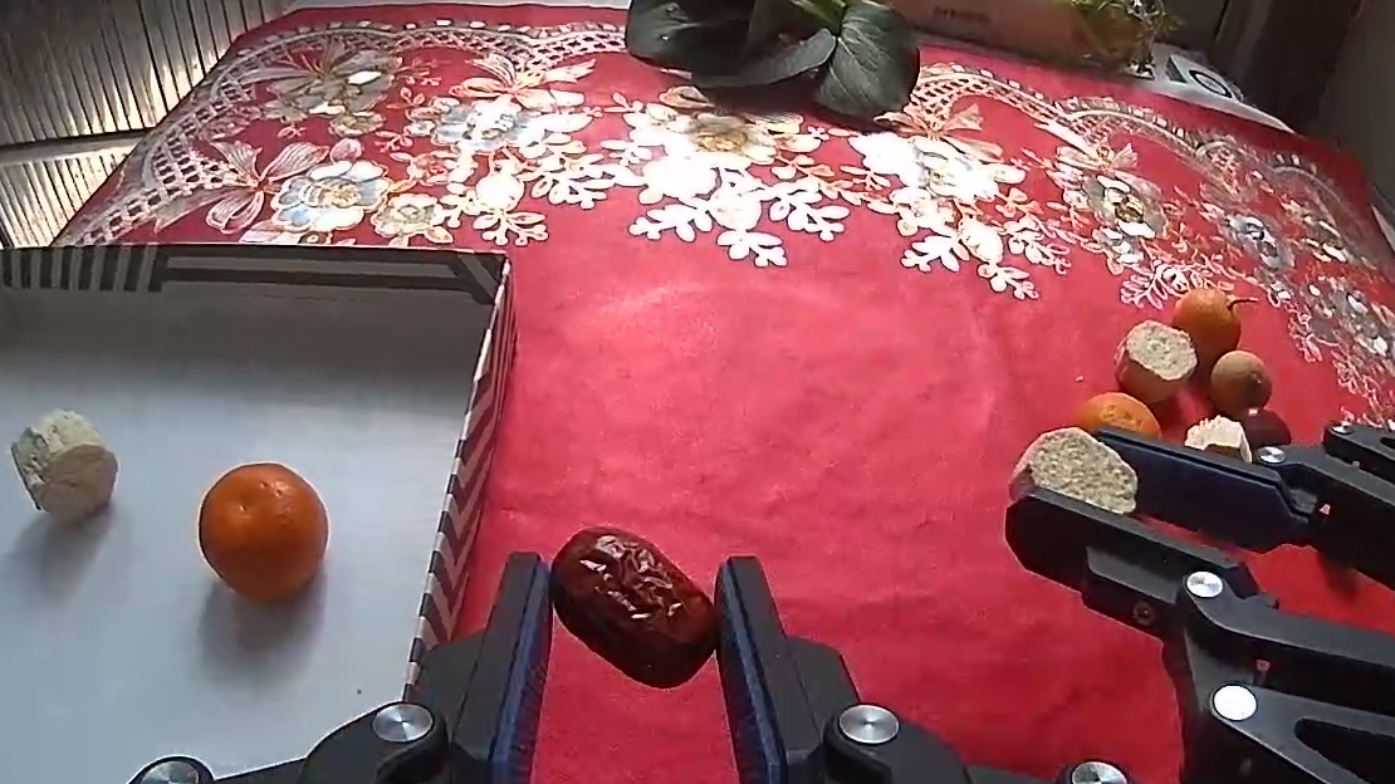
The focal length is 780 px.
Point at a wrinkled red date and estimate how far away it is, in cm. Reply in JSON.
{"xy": [621, 594], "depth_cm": 11.2}
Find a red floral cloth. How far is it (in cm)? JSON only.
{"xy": [796, 339], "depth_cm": 25.7}
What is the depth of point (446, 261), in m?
0.227
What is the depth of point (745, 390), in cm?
24.2
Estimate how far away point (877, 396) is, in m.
0.243
